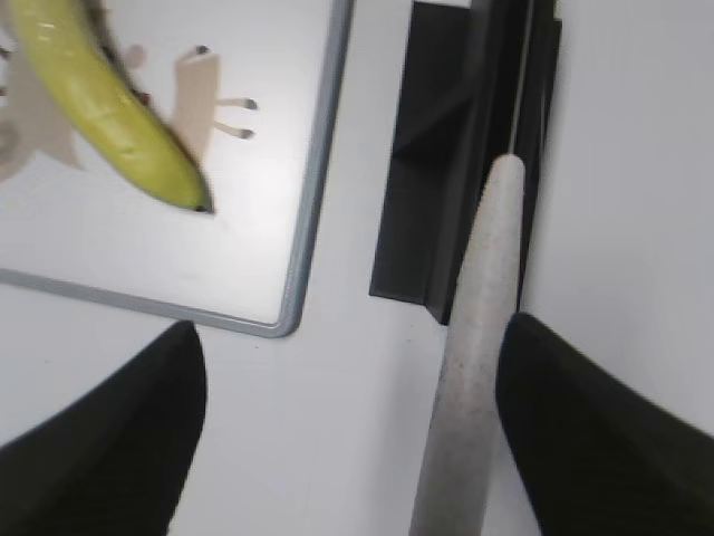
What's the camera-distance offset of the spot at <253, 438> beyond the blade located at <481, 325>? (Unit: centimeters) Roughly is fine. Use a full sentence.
Taking the blade located at <481, 325> as the reference, the spot at <253, 438> is farther away by 15 cm.
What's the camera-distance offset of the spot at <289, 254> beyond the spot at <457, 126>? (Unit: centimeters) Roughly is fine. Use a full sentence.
Taking the spot at <457, 126> as the reference, the spot at <289, 254> is farther away by 8 cm.
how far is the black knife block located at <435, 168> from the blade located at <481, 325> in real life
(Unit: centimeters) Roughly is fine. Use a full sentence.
The actual distance between the blade located at <481, 325> and the black knife block located at <435, 168> is close to 15 cm.
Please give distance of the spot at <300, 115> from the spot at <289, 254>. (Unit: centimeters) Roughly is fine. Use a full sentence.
The real-world distance between the spot at <300, 115> and the spot at <289, 254> is approximately 7 cm.
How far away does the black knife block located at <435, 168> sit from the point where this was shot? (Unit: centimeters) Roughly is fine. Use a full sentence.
The black knife block located at <435, 168> sits 29 cm from the camera.
